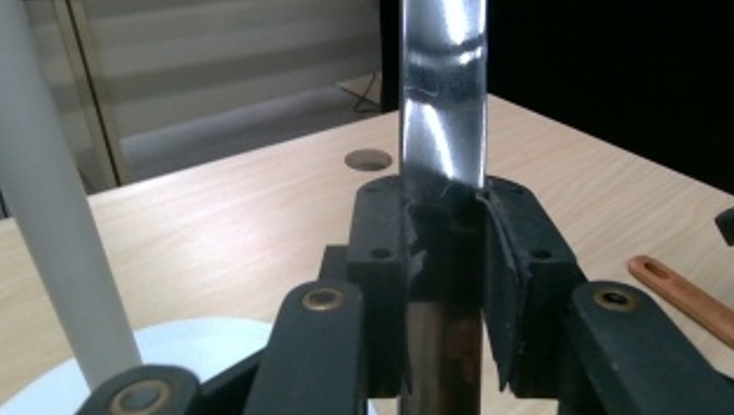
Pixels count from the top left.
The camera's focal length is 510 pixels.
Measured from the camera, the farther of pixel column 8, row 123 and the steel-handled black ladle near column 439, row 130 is pixel column 8, row 123.
